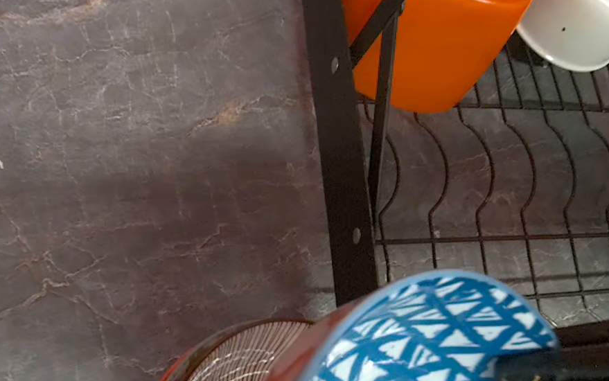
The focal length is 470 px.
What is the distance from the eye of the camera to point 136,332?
0.815 feet

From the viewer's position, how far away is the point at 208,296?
0.270 metres

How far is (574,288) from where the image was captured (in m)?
0.339

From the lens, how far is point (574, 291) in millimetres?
333

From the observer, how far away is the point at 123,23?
0.311 m

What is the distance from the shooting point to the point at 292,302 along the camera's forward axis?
0.943 ft

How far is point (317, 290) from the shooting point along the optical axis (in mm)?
295

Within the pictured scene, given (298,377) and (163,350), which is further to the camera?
(163,350)

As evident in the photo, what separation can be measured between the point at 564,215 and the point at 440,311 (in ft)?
0.848

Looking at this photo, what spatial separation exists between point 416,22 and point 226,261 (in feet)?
0.532

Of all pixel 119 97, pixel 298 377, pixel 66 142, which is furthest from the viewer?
pixel 119 97

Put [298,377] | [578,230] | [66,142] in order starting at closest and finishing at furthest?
[298,377]
[66,142]
[578,230]

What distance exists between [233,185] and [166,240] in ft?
0.181

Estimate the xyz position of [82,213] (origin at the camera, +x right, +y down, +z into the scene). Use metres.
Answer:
(-0.132, 0.012, 0.261)

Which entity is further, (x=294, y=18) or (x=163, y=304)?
(x=294, y=18)

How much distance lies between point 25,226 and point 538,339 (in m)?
0.250

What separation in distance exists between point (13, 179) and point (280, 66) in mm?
189

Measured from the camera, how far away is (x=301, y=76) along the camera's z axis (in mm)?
346

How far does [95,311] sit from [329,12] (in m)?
0.212

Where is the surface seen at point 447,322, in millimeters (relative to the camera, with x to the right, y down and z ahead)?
(40, 37, 139)

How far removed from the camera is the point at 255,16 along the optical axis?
13.73 inches

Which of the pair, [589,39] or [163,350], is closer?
[163,350]

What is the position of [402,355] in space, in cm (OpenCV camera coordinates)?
(3.1, 5.0, 15.0)
